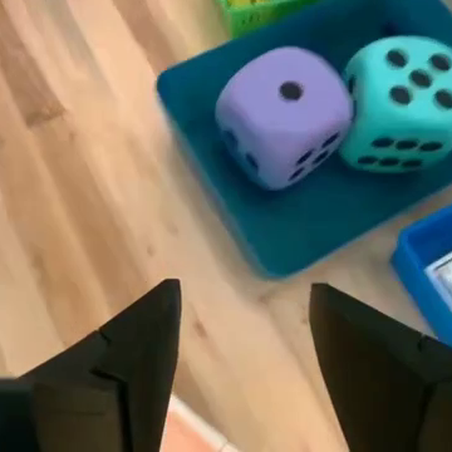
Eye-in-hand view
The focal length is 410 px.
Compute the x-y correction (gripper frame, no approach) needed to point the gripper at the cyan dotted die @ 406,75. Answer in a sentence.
For the TCP to aim directly at the cyan dotted die @ 406,75, the required in-plane correction is 135 mm right and 56 mm up.
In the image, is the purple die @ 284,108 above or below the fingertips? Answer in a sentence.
The purple die @ 284,108 appears above the fingertips in the image.
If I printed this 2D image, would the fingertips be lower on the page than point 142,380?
No.
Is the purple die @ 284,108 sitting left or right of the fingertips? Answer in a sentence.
In this image, the purple die @ 284,108 sits on the gripper's right.
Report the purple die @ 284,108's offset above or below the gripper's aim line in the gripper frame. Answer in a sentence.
To line the gripper up with the purple die @ 284,108 in its own frame, it must move 34 mm up.
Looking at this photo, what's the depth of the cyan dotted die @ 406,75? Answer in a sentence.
Measured from the camera, the cyan dotted die @ 406,75 is 297 mm away.
